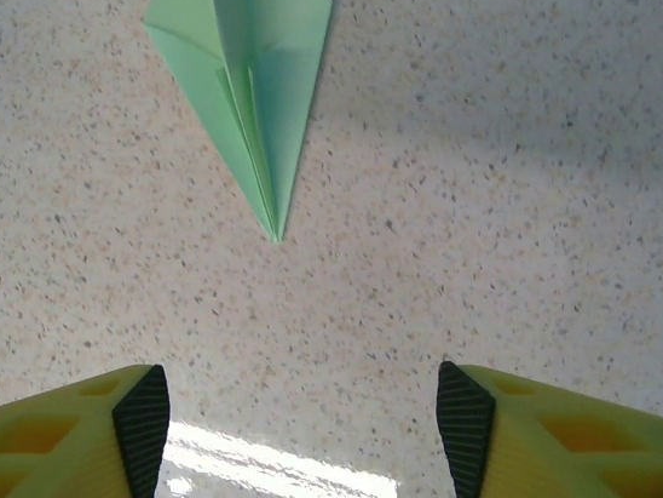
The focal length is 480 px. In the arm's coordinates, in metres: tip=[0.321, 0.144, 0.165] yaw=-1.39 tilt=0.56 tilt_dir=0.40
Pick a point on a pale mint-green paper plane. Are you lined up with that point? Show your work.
Pale mint-green paper plane: pixel (237, 16)
Where the gripper would land: (344, 305)
Error right in the picture ≈ -0.056 m
Error up in the picture ≈ 0.160 m
Picture right, in the arm's axes = (cos(yaw), sin(yaw)) = (cos(-1.39), sin(-1.39)) = (0.180, -0.984)
Picture up, in the arm's axes = (-sin(yaw), cos(yaw)) = (0.984, 0.180)
Move = error right * picture right + error up * picture up = -0.056 * (0.180, -0.984) + 0.160 * (0.984, 0.180) = (0.147, 0.084) m
Goal = tip + move = (0.321, 0.144) + (0.147, 0.084) = (0.468, 0.228) m
Length of the move = sqrt(0.147^2 + 0.084^2) = 0.169 m
Lined up (within 0.02 m)? 0.169 >= 0.02, so no
